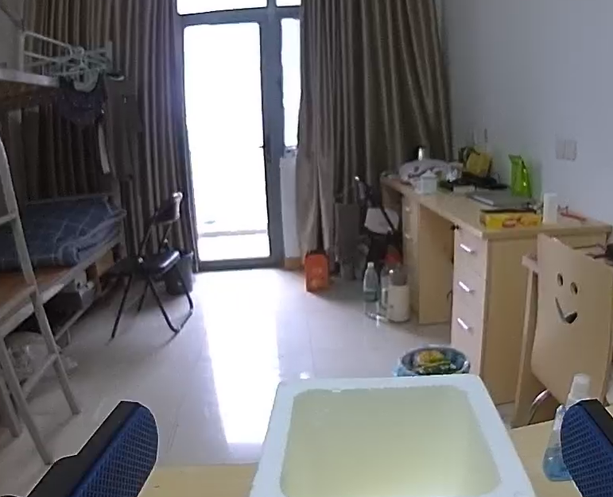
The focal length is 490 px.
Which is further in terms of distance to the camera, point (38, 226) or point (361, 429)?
point (38, 226)

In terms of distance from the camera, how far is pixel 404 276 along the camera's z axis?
110.36 inches

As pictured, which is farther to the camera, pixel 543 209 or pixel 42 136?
pixel 42 136

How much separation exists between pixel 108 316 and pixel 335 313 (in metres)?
1.483

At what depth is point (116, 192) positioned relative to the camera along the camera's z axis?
3.436 meters

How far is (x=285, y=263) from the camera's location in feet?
12.816

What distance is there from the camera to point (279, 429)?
1.139 feet

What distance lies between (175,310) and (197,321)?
26.3cm

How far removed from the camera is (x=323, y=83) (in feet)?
11.349

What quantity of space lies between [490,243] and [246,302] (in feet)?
6.212

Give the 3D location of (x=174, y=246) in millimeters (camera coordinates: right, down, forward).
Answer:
(-987, -17, 3572)

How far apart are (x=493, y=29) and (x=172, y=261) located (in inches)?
93.59

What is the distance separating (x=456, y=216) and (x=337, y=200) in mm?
1665

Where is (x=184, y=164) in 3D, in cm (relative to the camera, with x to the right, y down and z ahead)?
(-93.3, -63.6, 362.4)

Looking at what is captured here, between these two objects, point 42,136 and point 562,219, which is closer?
point 562,219

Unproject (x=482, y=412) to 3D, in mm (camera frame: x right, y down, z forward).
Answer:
(135, 128, 348)

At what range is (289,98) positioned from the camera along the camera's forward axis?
3664 mm

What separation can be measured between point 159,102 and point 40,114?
103.9cm

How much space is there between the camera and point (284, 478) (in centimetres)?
30.5

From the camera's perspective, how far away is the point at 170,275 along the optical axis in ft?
10.778

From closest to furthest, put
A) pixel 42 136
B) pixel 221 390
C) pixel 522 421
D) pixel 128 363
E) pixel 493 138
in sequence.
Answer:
pixel 522 421 → pixel 221 390 → pixel 128 363 → pixel 493 138 → pixel 42 136

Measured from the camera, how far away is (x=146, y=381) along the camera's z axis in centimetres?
219.4

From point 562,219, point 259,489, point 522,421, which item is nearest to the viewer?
point 259,489
